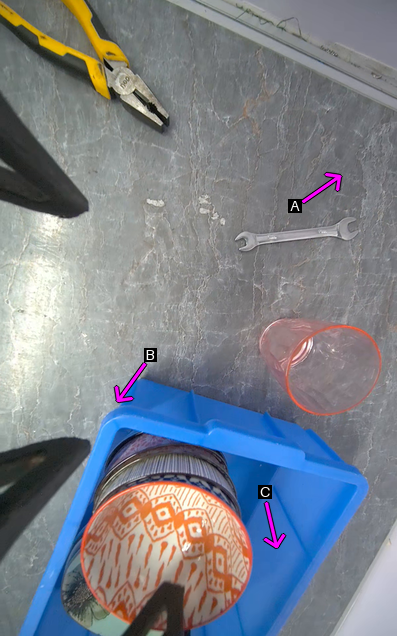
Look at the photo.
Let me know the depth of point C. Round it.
approx. 27 cm
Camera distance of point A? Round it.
approx. 25 cm
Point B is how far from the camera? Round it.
approx. 27 cm
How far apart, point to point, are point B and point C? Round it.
approx. 25 cm
